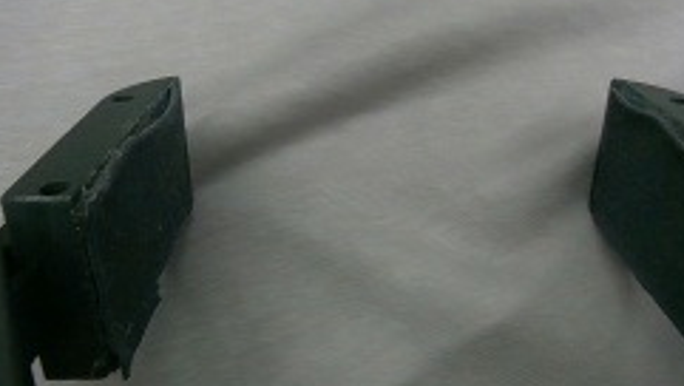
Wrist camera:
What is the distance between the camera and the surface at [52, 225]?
7.3 cm
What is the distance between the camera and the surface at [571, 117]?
13.5 cm
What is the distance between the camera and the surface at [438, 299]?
11.8 cm
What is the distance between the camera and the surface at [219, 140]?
13.5 cm
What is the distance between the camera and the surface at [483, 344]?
11.4 cm
